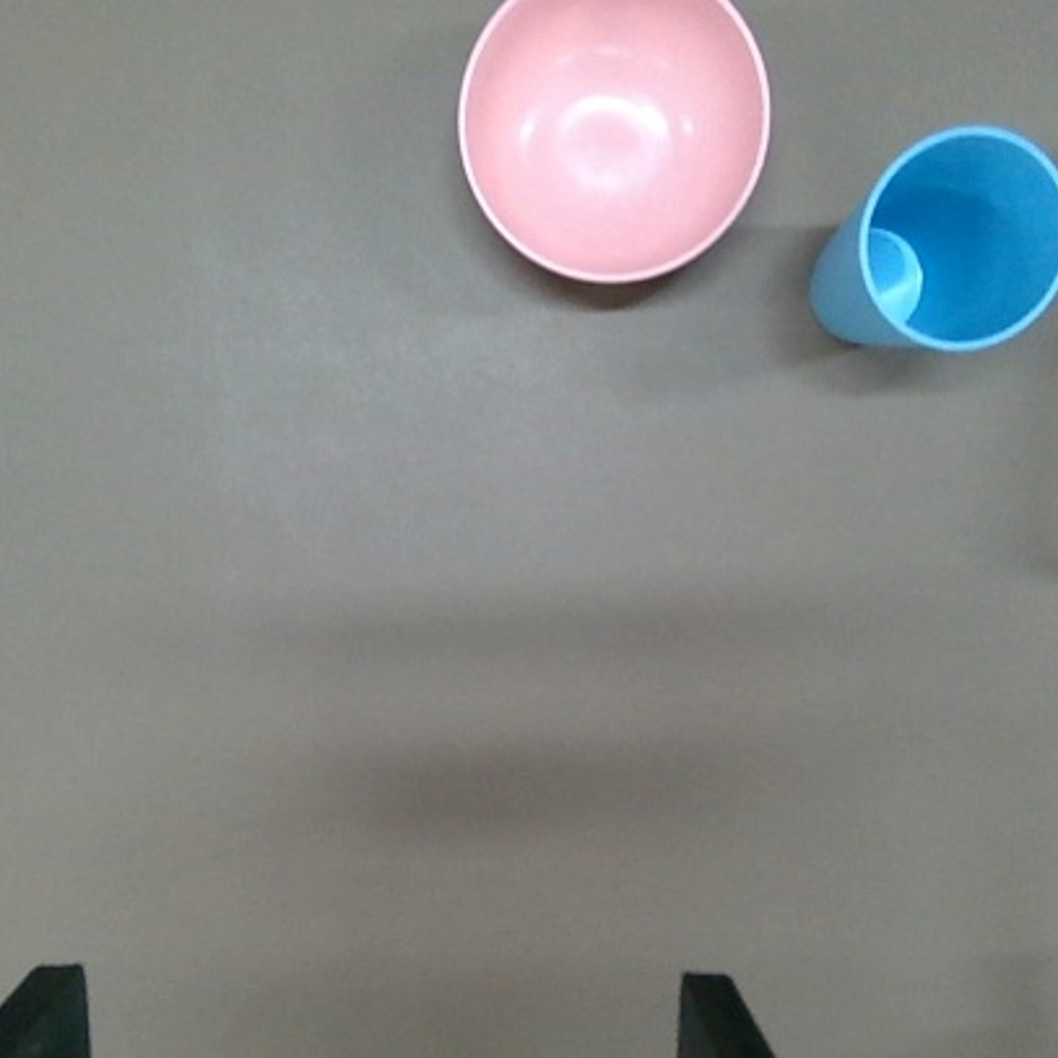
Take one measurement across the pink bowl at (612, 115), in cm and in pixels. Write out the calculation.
True span ≈ 13.3 cm
Edge pixels: (461, 141), (765, 141)
Span in the image = 765 − 461 = 304 px
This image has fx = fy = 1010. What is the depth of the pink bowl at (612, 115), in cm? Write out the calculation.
Depth = focal length × true span / span in the image = 1010 × 13.3 / 304 = 44.2 cm
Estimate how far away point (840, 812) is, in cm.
53.8
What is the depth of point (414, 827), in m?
0.55
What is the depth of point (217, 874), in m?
0.55
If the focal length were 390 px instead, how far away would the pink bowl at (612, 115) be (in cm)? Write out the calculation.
Depth = focal length × true span / span in the image = 390 × 13.3 / 304 = 17.1 cm
